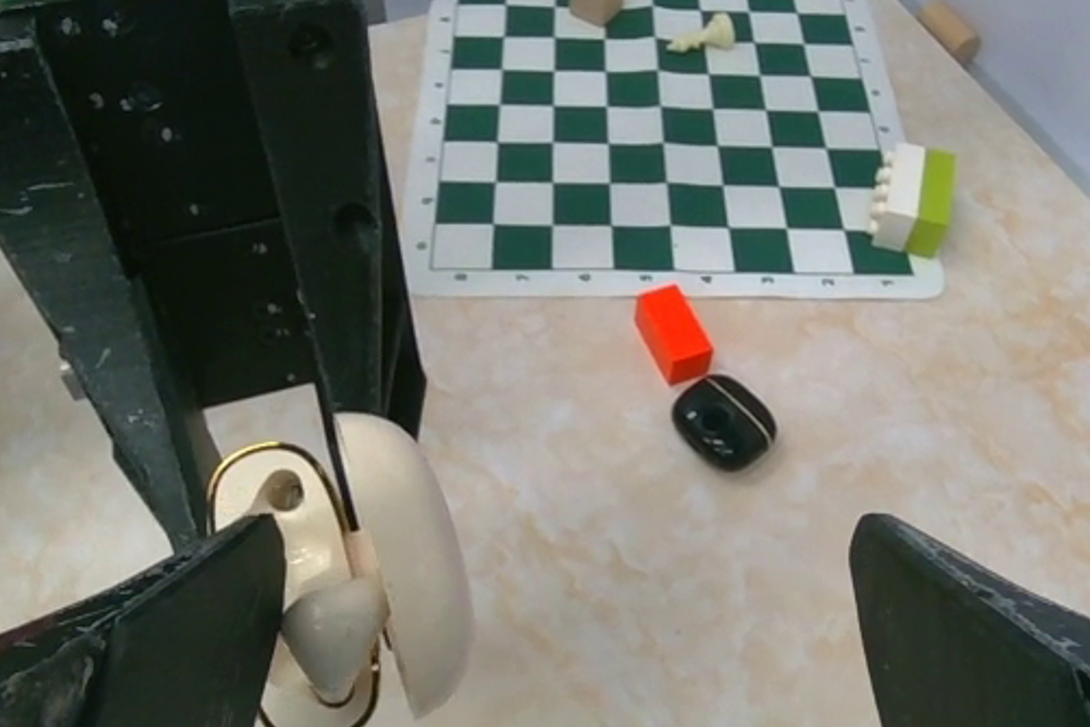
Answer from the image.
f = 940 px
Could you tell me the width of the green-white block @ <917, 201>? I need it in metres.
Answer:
The green-white block @ <917, 201> is roughly 0.045 metres across.
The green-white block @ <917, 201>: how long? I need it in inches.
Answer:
The real-world length of the green-white block @ <917, 201> comes to approximately 2.7 inches.
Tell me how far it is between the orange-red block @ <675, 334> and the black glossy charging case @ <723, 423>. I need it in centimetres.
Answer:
Measured in 3D, the distance from the orange-red block @ <675, 334> to the black glossy charging case @ <723, 423> is 6.0 centimetres.
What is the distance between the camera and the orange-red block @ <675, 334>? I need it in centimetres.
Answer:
The distance between the lens and the orange-red block @ <675, 334> is 52.2 centimetres.
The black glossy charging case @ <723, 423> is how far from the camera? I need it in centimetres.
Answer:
The depth of the black glossy charging case @ <723, 423> is 49.7 centimetres.
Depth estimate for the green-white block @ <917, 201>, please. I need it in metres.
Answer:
In camera coordinates, the green-white block @ <917, 201> has a depth of 0.572 metres.
